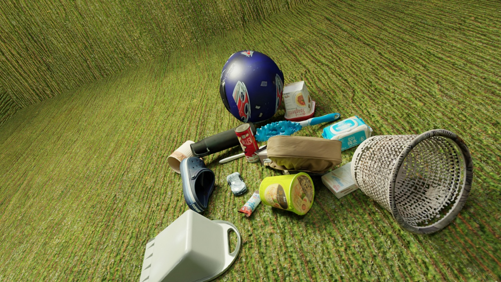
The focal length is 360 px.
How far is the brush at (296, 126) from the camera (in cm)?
123.7
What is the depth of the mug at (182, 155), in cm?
133.9
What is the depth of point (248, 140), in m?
1.192
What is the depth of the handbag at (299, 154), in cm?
99.2
